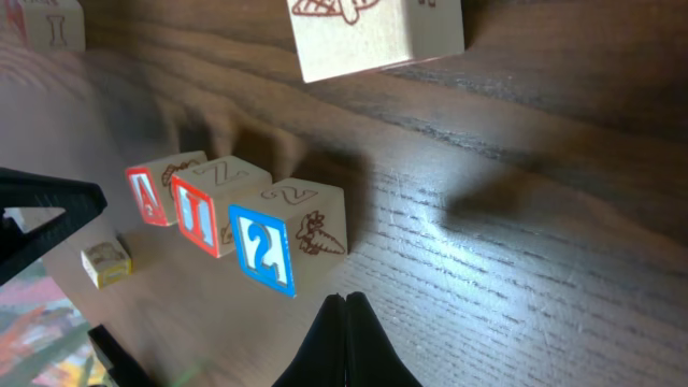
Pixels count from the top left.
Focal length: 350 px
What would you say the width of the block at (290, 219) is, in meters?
0.039 m.

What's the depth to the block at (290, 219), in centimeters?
10.6 cm.

